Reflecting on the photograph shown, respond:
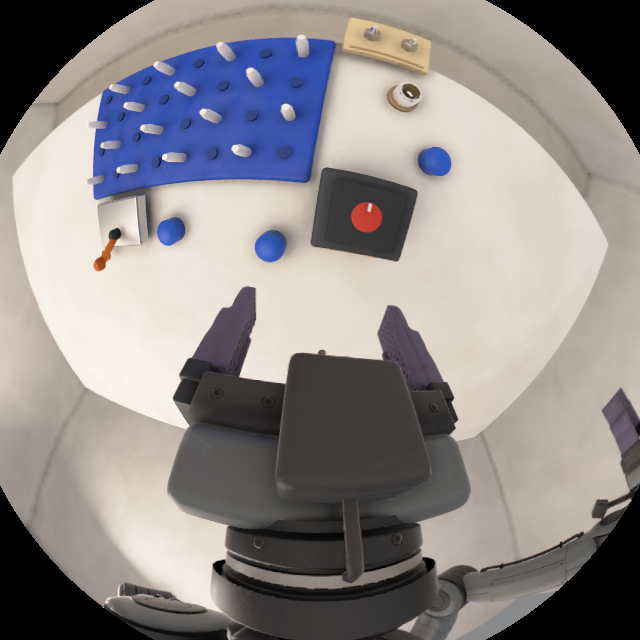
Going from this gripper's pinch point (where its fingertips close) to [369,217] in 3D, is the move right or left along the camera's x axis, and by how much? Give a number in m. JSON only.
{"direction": "right", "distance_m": 0.062}

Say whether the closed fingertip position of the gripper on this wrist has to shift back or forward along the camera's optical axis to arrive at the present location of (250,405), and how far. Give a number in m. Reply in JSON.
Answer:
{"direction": "back", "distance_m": 0.095}

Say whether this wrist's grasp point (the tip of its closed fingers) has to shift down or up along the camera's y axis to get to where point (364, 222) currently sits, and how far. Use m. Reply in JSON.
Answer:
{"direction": "up", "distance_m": 0.117}

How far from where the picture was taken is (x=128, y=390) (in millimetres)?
672

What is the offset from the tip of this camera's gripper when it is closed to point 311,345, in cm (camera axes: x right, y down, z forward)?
(-2.0, 6.4, 33.3)

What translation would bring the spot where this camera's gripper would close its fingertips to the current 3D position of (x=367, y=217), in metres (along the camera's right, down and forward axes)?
(0.059, -0.122, 0.089)

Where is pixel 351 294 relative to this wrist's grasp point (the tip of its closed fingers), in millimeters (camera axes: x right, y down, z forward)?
(60, -43, 257)

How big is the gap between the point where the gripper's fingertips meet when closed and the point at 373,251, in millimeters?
168

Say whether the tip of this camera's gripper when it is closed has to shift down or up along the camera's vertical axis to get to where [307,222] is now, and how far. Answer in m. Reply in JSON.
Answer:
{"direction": "up", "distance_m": 0.156}

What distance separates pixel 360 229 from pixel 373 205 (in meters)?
0.04

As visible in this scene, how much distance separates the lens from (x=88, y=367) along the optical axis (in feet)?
2.01

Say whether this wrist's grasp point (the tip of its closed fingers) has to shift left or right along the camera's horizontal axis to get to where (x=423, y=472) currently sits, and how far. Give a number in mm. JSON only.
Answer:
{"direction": "right", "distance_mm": 20}

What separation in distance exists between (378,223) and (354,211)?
0.114 feet

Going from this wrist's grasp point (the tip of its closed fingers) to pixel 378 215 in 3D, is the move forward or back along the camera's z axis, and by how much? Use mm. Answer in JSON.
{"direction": "forward", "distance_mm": 87}

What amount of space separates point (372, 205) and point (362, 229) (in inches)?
1.35

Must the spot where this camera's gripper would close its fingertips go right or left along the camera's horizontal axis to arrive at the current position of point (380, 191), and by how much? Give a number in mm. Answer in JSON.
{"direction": "right", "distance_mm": 74}

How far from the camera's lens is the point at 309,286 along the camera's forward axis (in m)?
0.41

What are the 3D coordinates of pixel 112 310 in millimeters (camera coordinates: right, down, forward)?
(-605, -28, 427)

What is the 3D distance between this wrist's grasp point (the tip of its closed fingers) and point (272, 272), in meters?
0.26

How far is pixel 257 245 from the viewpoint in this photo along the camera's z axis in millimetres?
322
